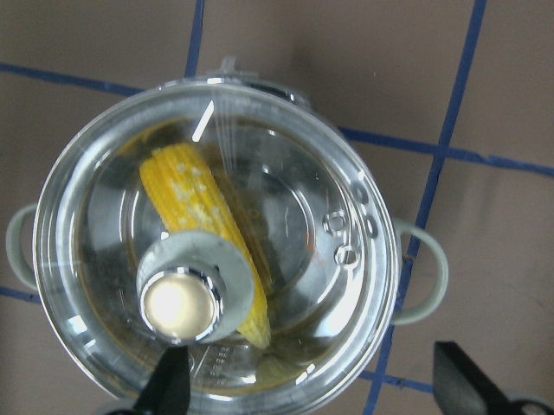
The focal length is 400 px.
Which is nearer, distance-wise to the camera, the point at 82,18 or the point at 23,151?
the point at 82,18

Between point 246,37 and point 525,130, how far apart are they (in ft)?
0.858

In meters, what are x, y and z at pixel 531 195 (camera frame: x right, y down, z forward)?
(0.228, -0.011, 0.363)

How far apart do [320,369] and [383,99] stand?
234 mm

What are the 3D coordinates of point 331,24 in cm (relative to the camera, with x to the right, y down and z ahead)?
(4.7, -16.1, 35.4)

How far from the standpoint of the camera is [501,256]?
1.233 feet

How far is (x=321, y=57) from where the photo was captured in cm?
36.0

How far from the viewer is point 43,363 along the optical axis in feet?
1.472

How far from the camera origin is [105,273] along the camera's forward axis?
1.013 feet

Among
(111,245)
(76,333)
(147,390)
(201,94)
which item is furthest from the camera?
(111,245)

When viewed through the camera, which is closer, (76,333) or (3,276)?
(76,333)

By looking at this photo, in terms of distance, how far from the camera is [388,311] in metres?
0.256

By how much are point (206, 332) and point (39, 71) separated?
1.081 ft

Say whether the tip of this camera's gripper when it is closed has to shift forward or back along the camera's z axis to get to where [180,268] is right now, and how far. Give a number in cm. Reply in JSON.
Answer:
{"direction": "forward", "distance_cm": 4.8}

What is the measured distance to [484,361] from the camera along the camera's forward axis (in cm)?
39.7

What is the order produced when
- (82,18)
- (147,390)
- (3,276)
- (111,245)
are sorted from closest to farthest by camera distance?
1. (147,390)
2. (111,245)
3. (82,18)
4. (3,276)

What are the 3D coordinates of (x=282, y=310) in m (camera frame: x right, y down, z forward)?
(0.003, 0.091, 0.355)

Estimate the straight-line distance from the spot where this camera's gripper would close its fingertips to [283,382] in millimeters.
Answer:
147

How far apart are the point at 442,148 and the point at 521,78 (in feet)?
0.285

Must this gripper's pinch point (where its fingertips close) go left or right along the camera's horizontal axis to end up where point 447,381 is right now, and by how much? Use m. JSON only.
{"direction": "right", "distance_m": 0.044}

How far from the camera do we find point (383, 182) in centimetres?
37.4

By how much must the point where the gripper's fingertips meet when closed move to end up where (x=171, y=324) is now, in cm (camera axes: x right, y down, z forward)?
(-6.7, 0.3, 4.7)

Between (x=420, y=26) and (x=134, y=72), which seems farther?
(x=134, y=72)

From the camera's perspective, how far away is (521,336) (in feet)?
1.274

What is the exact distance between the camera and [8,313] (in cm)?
44.1

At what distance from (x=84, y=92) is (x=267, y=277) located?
0.249 metres

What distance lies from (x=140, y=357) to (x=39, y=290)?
0.283 feet
